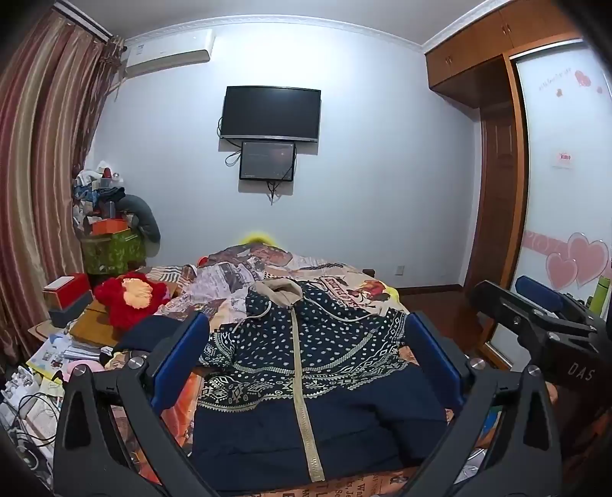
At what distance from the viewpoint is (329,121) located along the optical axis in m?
1.669

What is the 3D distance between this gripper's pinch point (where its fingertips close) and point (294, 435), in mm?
227

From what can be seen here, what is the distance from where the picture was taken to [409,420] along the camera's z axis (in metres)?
0.214

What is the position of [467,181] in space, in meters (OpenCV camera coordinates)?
(1.666, -0.680, 1.956)

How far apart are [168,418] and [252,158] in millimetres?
1627

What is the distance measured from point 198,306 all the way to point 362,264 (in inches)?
61.93

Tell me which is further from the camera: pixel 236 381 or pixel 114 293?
pixel 114 293

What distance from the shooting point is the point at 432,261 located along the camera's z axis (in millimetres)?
2115

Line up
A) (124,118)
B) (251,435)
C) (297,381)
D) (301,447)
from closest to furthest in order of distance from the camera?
(301,447) < (251,435) < (297,381) < (124,118)

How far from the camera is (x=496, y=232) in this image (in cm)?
168.0

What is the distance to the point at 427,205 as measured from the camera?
1.958m

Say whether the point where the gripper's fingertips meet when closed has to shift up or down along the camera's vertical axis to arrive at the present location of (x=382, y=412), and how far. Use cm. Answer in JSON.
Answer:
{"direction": "down", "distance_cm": 17.5}

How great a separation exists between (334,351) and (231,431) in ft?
0.989

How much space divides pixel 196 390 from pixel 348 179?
174.3 cm

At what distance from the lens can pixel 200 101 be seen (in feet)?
4.855

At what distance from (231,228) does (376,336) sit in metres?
1.504

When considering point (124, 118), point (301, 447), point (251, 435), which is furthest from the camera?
point (124, 118)

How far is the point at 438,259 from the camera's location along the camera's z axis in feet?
6.959

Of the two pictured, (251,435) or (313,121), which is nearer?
(251,435)

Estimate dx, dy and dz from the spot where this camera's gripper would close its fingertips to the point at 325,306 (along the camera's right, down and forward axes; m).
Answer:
(0.055, 0.140, 0.539)

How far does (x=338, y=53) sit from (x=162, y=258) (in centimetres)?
234.0

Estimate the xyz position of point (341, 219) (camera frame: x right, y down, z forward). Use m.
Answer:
(0.278, -0.221, 1.884)

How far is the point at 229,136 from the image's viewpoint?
5.063 feet

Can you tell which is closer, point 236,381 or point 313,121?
point 236,381

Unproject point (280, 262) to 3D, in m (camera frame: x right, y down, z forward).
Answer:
(-0.118, 0.071, 1.048)

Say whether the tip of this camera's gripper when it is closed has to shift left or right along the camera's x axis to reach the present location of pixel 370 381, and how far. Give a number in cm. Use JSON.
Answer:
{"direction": "right", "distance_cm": 10.3}

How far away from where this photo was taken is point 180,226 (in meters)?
1.705
